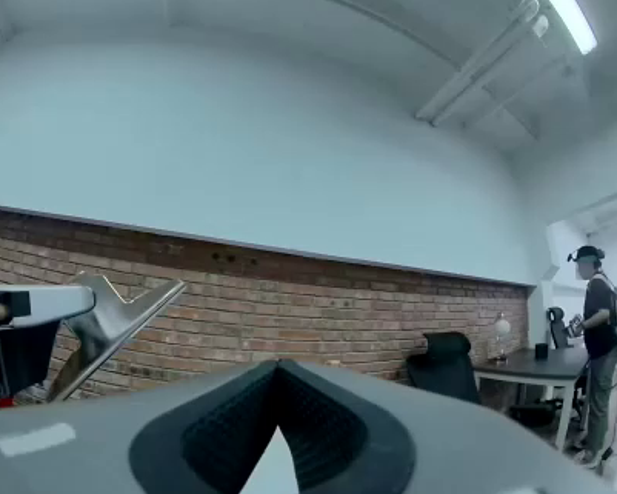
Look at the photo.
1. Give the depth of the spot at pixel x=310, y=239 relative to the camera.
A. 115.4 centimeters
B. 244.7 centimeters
A. 115.4 centimeters
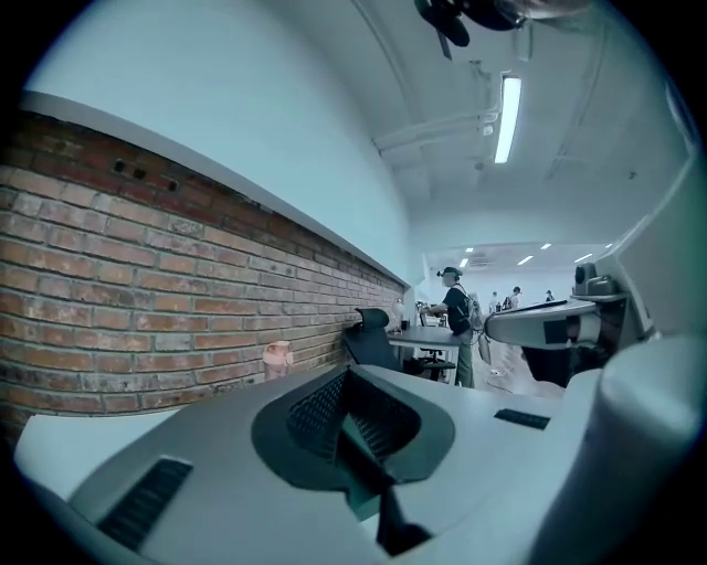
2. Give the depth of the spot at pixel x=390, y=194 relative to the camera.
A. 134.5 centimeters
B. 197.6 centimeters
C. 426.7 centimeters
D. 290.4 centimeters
B. 197.6 centimeters
